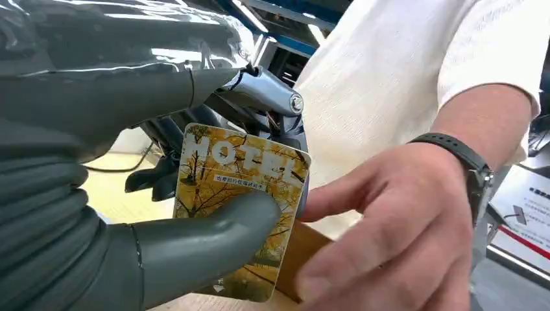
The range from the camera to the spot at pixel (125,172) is 18.3 inches.
